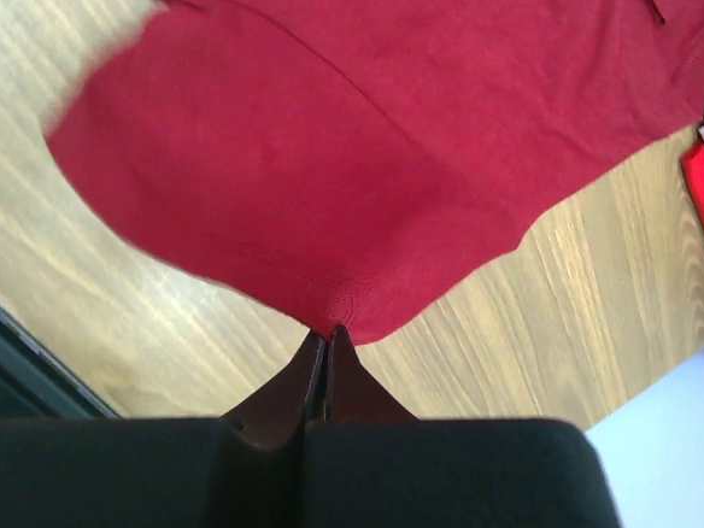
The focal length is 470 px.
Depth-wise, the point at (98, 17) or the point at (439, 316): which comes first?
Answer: the point at (98, 17)
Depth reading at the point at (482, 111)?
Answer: 26.9 centimetres
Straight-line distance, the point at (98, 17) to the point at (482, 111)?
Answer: 19.6 centimetres
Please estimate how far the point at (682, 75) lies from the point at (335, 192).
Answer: 24.4 centimetres
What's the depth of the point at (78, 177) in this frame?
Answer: 21.5 centimetres
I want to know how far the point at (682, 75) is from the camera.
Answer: 30.4 centimetres
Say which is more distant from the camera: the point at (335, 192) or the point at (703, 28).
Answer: the point at (703, 28)
